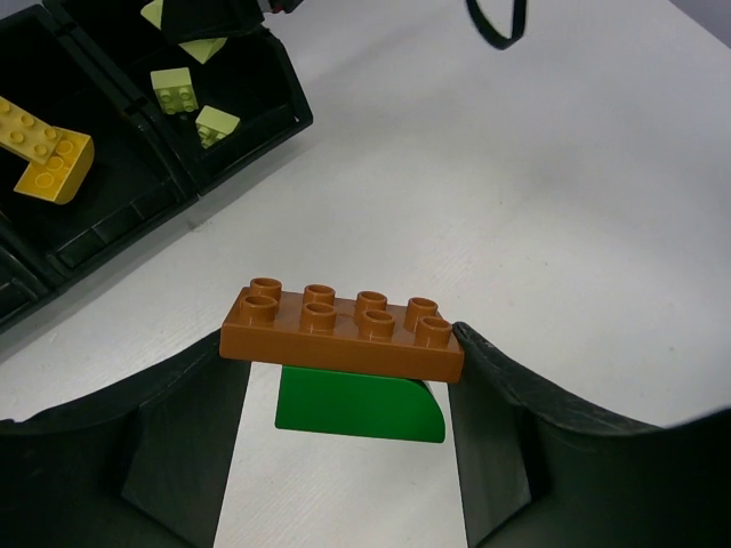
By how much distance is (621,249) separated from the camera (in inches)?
16.23

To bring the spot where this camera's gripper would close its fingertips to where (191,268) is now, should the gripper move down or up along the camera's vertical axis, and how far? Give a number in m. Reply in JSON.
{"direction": "up", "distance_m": 0.027}

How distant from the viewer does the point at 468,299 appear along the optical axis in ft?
1.24

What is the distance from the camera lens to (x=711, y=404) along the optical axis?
37.2cm

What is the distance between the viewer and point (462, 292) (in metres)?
0.38

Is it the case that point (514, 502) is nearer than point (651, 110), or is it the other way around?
point (514, 502)

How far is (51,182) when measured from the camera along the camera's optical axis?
34.1 cm

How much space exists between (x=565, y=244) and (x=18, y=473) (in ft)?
1.40

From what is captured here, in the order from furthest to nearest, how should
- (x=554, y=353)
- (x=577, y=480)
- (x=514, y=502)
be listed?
(x=554, y=353)
(x=514, y=502)
(x=577, y=480)

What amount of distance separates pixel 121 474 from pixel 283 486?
0.885 ft

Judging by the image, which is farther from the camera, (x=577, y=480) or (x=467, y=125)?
(x=467, y=125)

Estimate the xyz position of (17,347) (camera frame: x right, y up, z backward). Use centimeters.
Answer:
(-25.1, -4.9, -32.2)

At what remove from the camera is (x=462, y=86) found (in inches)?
17.95

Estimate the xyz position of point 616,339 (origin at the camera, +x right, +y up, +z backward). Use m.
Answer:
(0.220, -0.051, -0.381)

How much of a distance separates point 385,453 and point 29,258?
0.918 ft

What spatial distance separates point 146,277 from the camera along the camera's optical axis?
35.1cm

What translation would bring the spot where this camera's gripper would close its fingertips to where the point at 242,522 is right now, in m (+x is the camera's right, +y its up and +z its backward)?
(-0.076, -0.148, -0.153)

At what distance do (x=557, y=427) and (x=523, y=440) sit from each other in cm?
1.1

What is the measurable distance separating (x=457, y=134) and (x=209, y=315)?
0.938ft

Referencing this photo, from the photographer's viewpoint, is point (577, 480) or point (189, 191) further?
point (189, 191)

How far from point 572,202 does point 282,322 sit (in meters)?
0.39

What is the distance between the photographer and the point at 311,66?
1.449ft

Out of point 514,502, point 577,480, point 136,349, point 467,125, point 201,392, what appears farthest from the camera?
point 467,125

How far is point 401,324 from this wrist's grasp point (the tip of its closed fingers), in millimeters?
25

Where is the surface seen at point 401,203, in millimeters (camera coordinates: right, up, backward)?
(36, 69, -401)

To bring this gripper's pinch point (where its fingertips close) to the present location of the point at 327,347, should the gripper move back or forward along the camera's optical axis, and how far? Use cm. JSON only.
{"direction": "back", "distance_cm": 3.6}

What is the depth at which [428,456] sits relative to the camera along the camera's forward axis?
33.2 centimetres
